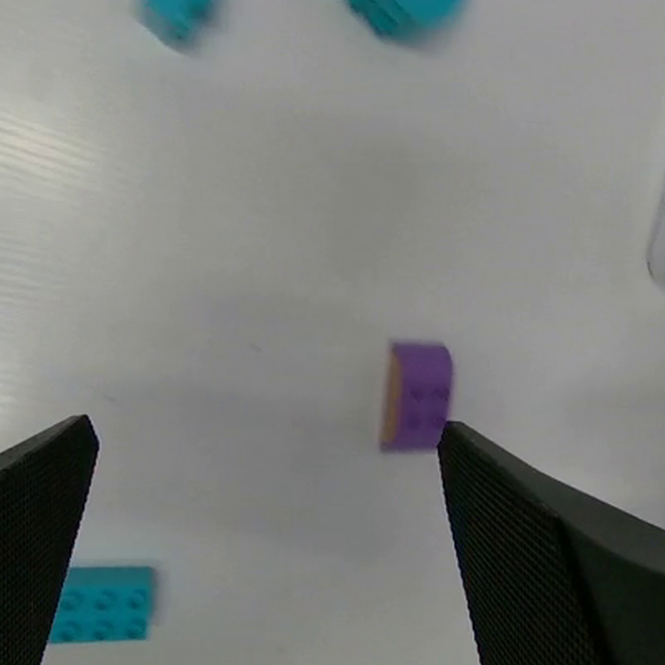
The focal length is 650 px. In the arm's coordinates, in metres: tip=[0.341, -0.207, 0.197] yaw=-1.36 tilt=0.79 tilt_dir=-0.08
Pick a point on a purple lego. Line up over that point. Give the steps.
Purple lego: at (418, 365)
Going straight down, the gripper lands at: (180, 340)
Gap right in the picture ≈ 0.126 m
Gap up in the picture ≈ -0.016 m
Picture right, in the arm's axes = (cos(yaw), sin(yaw)) = (cos(-1.36), sin(-1.36)) = (0.209, -0.978)
Picture up, in the arm's axes = (-sin(yaw), cos(yaw)) = (0.978, 0.209)
Move = gap right × picture right + gap up × picture up = 0.126 × (0.209, -0.978) + (-0.016) × (0.978, 0.209) = (0.011, -0.127) m
Goal = tip + move = (0.341, -0.207) + (0.011, -0.127) = (0.352, -0.334) m
Length of the move = √(0.011² + (-0.127)²) = 0.127 m
Already lined up (within 0.02 m)? 0.127 ≥ 0.02, so no
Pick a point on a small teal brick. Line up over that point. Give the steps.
Small teal brick: at (105, 601)
Going straight down, the gripper lands at: (180, 340)
Gap right in the picture ≈ -0.040 m
Gap up in the picture ≈ -0.126 m
Picture right, in the arm's axes = (cos(yaw), sin(yaw)) = (cos(-1.36), sin(-1.36)) = (0.209, -0.978)
Picture up, in the arm's axes = (-sin(yaw), cos(yaw)) = (0.978, 0.209)
Move = gap right × picture right + gap up × picture up = -0.040 × (0.209, -0.978) + (-0.126) × (0.978, 0.209) = (-0.132, 0.013) m
Goal = tip + move = (0.341, -0.207) + (-0.132, 0.013) = (0.209, -0.194) m
Length of the move = √((-0.132)² + 0.013²) = 0.133 m
Already lined up (within 0.02 m)? 0.133 ≥ 0.02, so no
